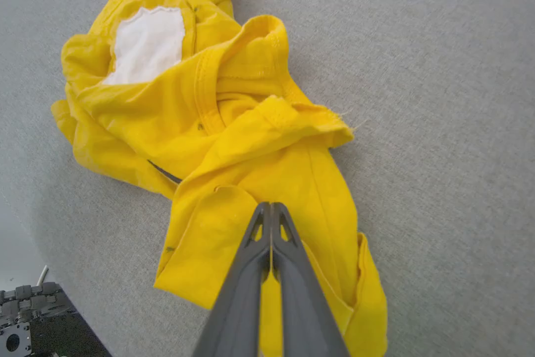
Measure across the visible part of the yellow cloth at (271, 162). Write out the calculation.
Physical size ≈ 10.4 cm
Opposite edges: (169, 225), (341, 120)
Apparent size = √((341 - 169)² + (225 - 120)²) = 202 px
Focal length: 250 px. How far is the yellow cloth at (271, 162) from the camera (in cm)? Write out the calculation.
Depth = focal length × physical size / apparent size = 250 × 10.4 / 202 = 12.9 cm
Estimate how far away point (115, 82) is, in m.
0.160
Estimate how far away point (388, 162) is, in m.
0.150
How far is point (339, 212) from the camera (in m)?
0.116
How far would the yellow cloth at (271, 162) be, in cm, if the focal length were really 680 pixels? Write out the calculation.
Depth = focal length × physical size / apparent size = 680 × 10.4 / 202 = 35.0 cm
